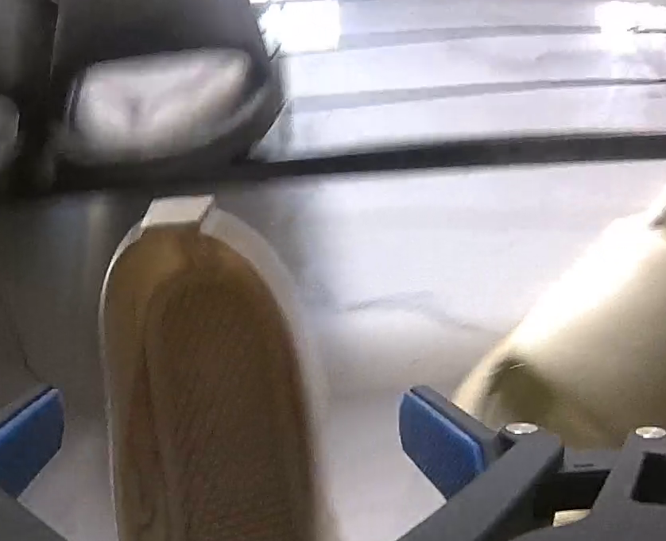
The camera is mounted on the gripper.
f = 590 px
Please tell me the depth of point (581, 91) as seen from the camera. [inches]
=> The image puts point (581, 91) at a depth of 13.7in.
From the camera, how far is the rack at (548, 147) (inches)?
=> Seen from the camera, the rack at (548, 147) lies at a depth of 10.4in.
Is point (493, 1) nearer to the camera than point (516, 516), or the other way round?
=> Out of point (516, 516) and point (493, 1), closest to the camera is point (516, 516).
Point (466, 12) is how far from the camera (inches)?
=> Seen from the camera, point (466, 12) lies at a depth of 15.4in.
For this image, is the camera closer to point (37, 76) or not, when compared with point (598, 36)?
=> yes
I need to know: is point (300, 27) over 7in from the camera?
=> yes
